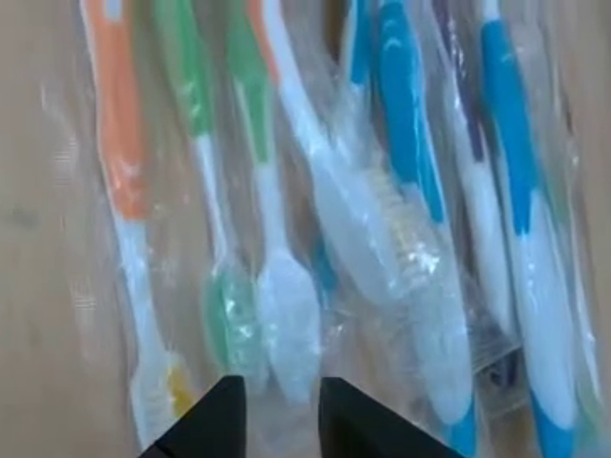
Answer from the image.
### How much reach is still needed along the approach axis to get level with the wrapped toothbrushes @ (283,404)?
The wrapped toothbrushes @ (283,404) is 2.3 centimeters ahead.

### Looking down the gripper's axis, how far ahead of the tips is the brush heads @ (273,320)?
That'd be 3.0 centimeters.

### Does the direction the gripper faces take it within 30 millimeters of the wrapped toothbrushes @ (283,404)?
Yes

